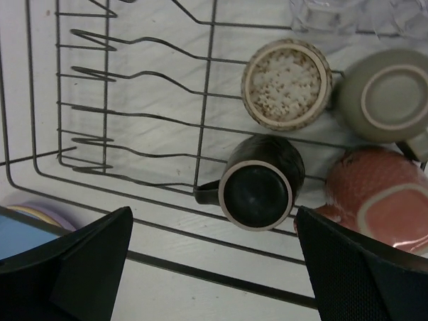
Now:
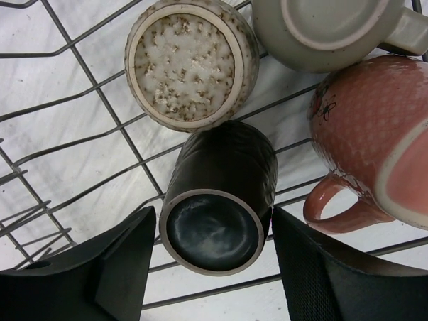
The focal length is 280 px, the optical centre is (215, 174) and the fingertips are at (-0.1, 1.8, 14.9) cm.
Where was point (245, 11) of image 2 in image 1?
[334, 76]
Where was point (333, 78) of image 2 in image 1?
[362, 148]
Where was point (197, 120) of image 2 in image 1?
[270, 119]
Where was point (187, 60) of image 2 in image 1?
[289, 80]
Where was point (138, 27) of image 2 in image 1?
[275, 45]
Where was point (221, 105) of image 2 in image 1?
[291, 119]
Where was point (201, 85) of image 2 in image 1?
[287, 100]
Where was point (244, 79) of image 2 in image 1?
[315, 114]
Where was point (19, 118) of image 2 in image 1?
[133, 44]
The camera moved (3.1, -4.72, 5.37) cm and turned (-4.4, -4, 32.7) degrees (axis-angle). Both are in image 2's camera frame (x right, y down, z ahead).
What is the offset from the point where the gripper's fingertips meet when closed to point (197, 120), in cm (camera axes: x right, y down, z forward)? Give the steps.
In image 1: (270, 119)
Lens distortion: small
With the camera's turn undone = (270, 119) rotated by (4.4, 4, -32.7) degrees = (245, 69)
Shift in y = 69 - 120 = -51 px
Pixels from centre = 69 - 174 = -105 px
Depth = (focal length * move down - pixels from centre * move ahead) / shift = (280 * (-4.72) - (-105) * 5.37) / (-51) = (-1321.6 - (-563.85)) / (-51) = -757.75 / (-51) = 14.9 cm
Right of the camera = (x - centre x) * depth / focal length = (197 - 215) * 14.9 / 280 = -1.0 cm
Down from the camera = (y - centre y) * depth / focal length = (120 - 174) * 14.9 / 280 = -2.9 cm
From the fingertips = (right, down, depth) - fingertips = (-1.0, -2.9, 14.9) - (-0.1, 1.8, 14.9) = (-0.9, -4.7, 0.0) cm
Between the fingers? no
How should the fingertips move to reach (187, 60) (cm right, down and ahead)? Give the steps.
In image 1: (289, 80)
Lens distortion: small
With the camera's turn undone = (289, 80) rotated by (4.4, 4, -32.7) degrees = (240, 23)
Shift in x = 240 - 187 = 53 px
Pixels from centre = 240 - 215 = 25 px
Depth = (focal length * move right - pixels from centre * move ahead) / shift = (280 * 3.1 - 25 * 5.37) / 53 = (868 - 134.25) / 53 = 733.75 / 53 = 13.8 cm
Right of the camera = (x - centre x) * depth / focal length = (187 - 215) * 13.8 / 280 = -1.4 cm
Down from the camera = (y - centre y) * depth / focal length = (60 - 174) * 13.8 / 280 = -5.6 cm
From the fingertips = (right, down, depth) - fingertips = (-1.4, -5.6, 13.8) - (-0.1, 1.8, 14.9) = (-1.3, -7.4, -1.1) cm
Between the fingers? no
